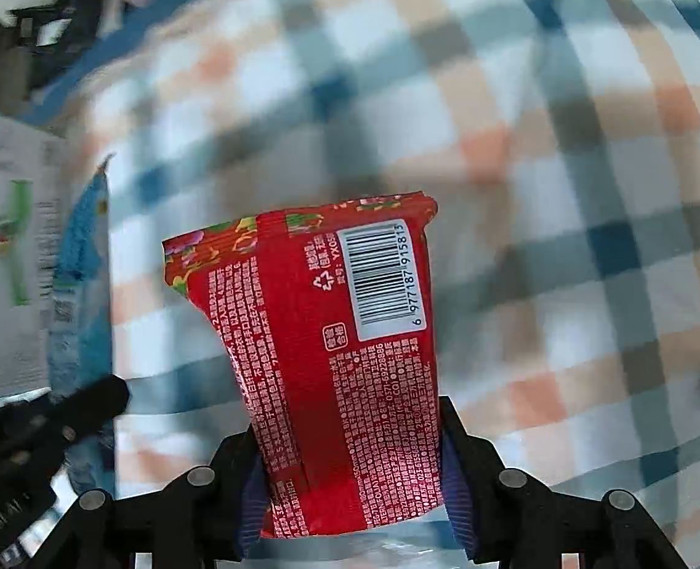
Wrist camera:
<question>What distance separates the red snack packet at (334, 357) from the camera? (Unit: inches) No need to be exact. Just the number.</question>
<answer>3</answer>
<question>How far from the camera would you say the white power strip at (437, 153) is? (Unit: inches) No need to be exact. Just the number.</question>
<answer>Not in view</answer>
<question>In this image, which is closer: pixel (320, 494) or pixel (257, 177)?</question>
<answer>pixel (320, 494)</answer>
